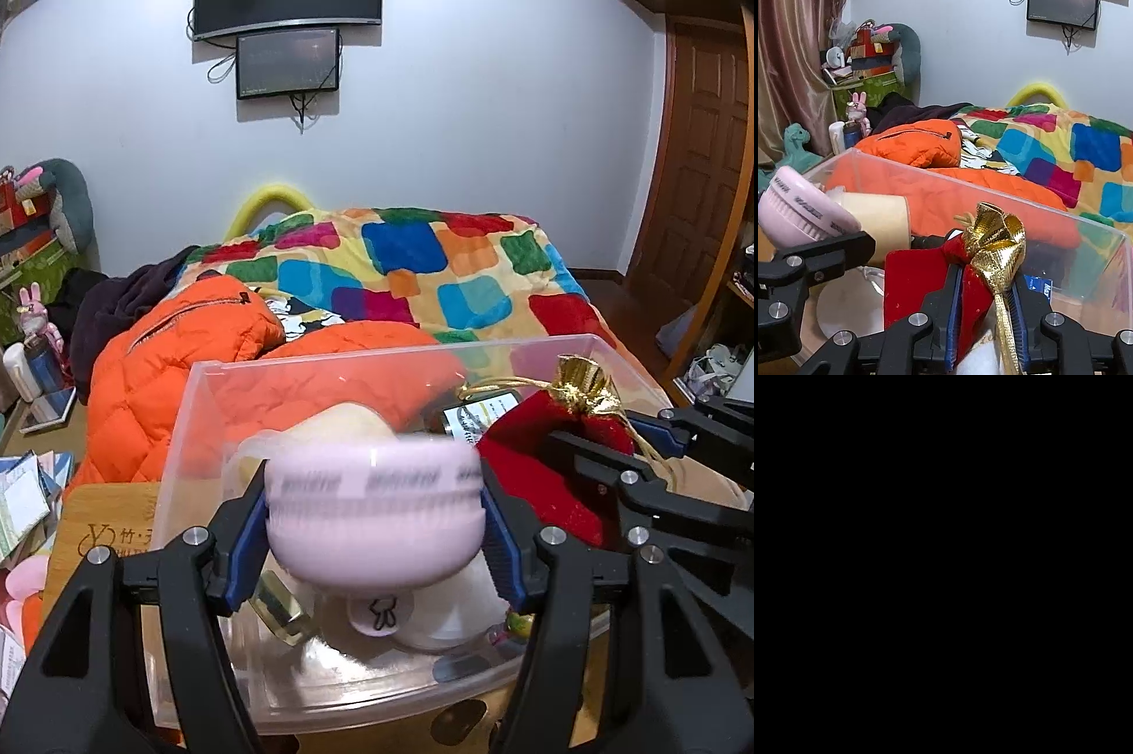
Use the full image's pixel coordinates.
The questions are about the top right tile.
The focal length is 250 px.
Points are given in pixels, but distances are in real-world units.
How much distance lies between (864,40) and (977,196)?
166.8cm

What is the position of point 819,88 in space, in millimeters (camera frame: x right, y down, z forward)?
(-953, -745, 1557)

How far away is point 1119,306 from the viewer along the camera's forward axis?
3.86 inches

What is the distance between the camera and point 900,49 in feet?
5.069

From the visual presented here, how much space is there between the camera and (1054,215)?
154mm

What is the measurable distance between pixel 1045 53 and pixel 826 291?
156.0 cm

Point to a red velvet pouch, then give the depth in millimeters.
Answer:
[917,286], 118 millimeters

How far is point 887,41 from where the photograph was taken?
1462 mm

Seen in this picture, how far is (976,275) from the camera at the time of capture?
0.092 metres

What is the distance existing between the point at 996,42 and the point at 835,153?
3.761 feet

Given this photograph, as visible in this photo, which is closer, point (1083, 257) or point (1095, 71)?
point (1083, 257)

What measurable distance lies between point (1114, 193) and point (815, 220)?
59.0 cm

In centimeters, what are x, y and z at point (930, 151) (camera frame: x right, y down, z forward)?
(-2.1, -5.0, 34.4)

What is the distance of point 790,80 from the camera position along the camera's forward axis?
4.611 feet

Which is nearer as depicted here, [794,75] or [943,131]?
[943,131]

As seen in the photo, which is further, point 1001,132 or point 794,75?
point 794,75

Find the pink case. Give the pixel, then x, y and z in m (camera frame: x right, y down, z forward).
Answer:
(801, 210), at (-0.072, 0.010, 0.107)

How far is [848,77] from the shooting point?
1.531m

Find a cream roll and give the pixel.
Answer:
(877, 214)

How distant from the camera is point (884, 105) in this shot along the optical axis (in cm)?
115.5
